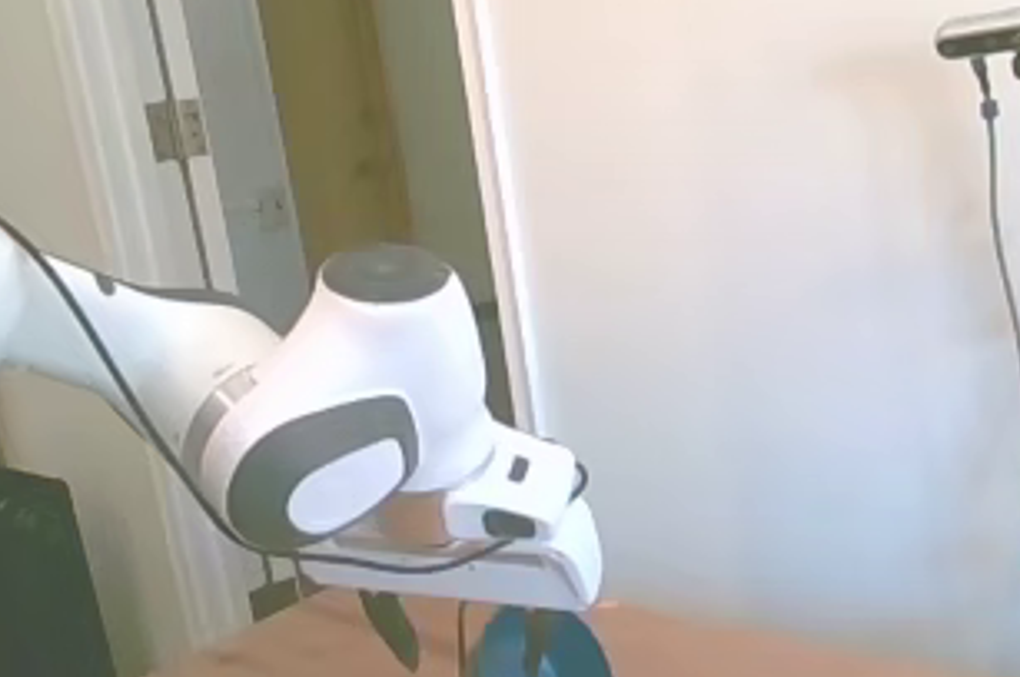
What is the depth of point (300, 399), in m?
0.672
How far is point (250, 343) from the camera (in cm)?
71.8
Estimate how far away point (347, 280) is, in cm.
69.0
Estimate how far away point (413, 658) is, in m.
0.921
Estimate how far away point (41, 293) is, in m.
0.651
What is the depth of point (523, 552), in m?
0.813
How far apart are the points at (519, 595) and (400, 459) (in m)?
0.172
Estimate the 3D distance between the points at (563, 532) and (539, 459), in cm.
4.7
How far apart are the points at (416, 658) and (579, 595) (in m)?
0.167
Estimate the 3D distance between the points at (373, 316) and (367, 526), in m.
0.188
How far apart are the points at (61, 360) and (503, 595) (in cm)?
30.7
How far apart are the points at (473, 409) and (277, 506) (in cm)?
13.0
